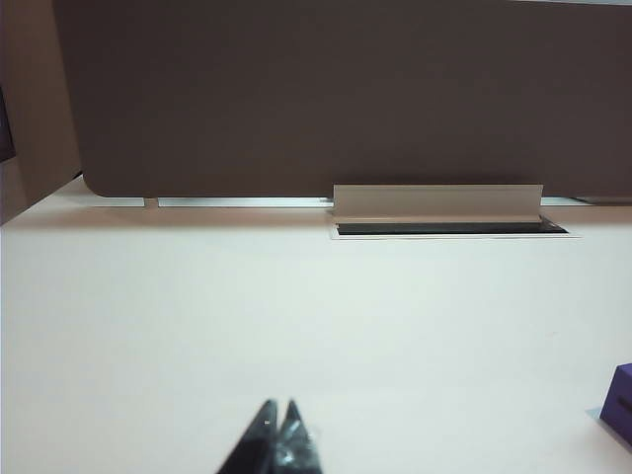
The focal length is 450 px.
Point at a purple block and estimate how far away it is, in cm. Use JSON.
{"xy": [617, 407], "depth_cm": 33.4}
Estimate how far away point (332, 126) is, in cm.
74.8
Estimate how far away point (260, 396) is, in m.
0.36
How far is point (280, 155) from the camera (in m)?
0.76
